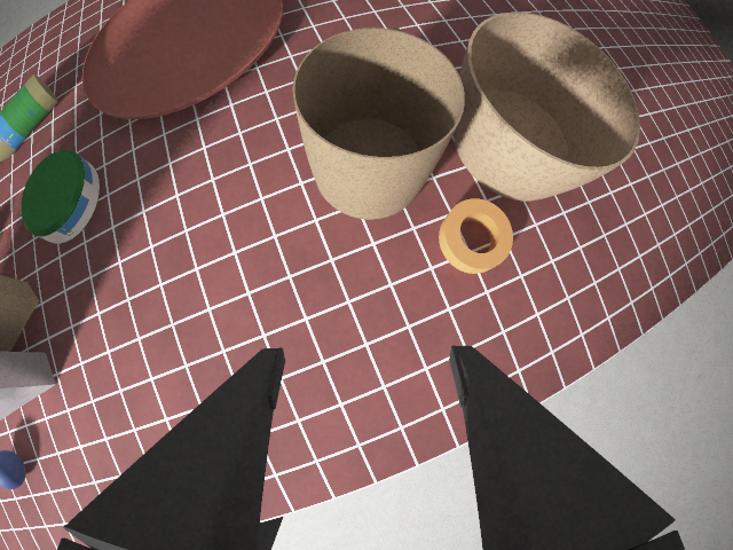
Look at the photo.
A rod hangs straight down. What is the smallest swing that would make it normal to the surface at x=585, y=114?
80 degrees
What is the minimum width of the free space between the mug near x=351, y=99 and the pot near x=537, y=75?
1.5 centimetres
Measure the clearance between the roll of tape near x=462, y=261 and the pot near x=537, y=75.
1.6 centimetres
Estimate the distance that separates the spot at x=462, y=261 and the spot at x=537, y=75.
19.7 centimetres
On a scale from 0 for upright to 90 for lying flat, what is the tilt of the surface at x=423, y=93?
2 degrees
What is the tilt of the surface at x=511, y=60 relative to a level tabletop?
81 degrees
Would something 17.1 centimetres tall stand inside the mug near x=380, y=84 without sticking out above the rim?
no
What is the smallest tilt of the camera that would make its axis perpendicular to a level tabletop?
11 degrees
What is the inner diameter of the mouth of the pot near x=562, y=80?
14.0 centimetres
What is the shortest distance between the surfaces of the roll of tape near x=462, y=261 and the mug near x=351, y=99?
2.8 centimetres
